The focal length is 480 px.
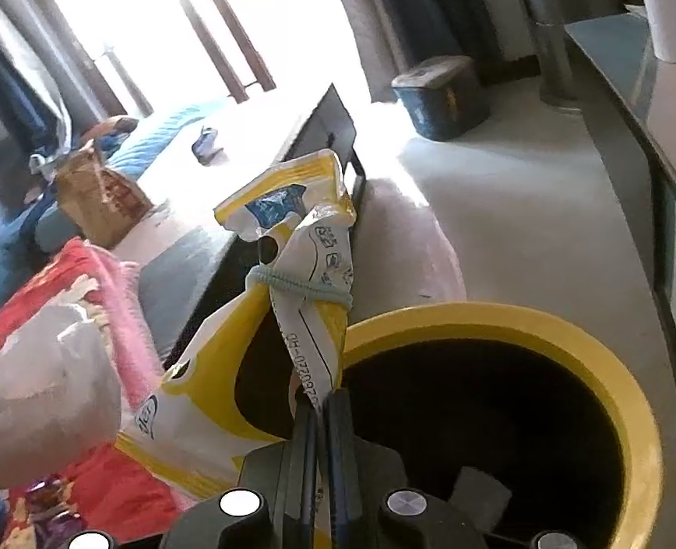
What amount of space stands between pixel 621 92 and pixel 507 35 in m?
1.291

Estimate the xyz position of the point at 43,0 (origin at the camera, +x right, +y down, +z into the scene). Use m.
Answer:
(-1.710, -1.661, 2.109)

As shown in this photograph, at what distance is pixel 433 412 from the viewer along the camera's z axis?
367mm

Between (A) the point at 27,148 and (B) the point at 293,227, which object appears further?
(A) the point at 27,148

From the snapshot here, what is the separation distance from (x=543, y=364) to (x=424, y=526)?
265 mm

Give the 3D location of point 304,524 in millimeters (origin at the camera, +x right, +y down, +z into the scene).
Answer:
(-5, 44, 76)

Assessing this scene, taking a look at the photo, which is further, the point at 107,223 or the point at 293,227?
the point at 107,223

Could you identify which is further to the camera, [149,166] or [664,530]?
[149,166]

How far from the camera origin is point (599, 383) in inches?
10.01

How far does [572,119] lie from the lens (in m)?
1.457

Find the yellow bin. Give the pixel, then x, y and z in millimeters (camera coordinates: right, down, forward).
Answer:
(503, 487), at (146, 183, 370)

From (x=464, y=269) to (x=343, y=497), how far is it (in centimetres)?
113.0

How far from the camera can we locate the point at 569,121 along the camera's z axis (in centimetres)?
145.8

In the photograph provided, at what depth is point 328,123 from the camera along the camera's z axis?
1.411 metres

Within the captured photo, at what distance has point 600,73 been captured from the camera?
28.34 inches

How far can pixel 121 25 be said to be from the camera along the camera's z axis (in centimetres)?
229.1

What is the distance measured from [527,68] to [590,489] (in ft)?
6.259

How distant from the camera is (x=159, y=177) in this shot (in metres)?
1.389
